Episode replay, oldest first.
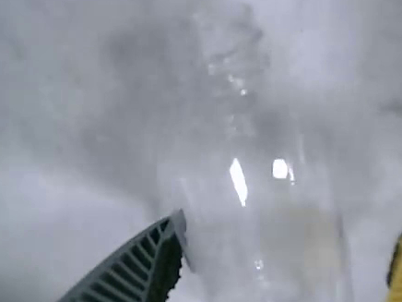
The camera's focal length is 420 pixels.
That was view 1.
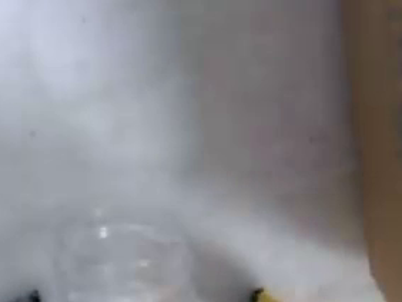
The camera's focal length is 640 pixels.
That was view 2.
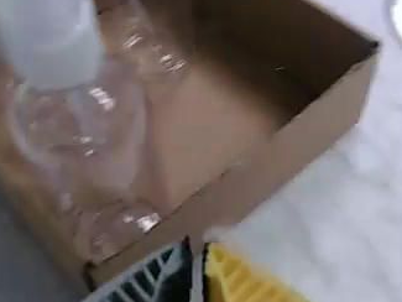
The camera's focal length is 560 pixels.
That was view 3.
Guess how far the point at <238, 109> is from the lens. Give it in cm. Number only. 28.0
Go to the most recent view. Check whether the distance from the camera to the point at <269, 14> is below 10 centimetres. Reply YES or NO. NO
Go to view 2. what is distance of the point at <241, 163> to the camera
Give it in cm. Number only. 11.2
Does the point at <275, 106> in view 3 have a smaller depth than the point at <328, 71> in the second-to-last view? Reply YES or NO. NO
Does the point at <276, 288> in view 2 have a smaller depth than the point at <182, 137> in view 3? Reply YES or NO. YES
